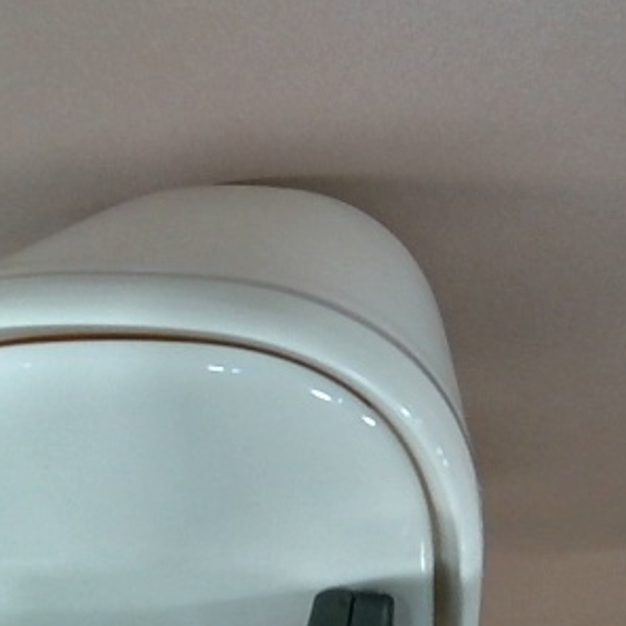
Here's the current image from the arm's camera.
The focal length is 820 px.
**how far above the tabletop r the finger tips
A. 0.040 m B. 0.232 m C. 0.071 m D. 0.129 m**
D.

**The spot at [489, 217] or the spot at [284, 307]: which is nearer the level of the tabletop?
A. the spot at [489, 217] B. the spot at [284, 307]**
A.

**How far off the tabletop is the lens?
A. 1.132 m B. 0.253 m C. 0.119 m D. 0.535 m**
B.

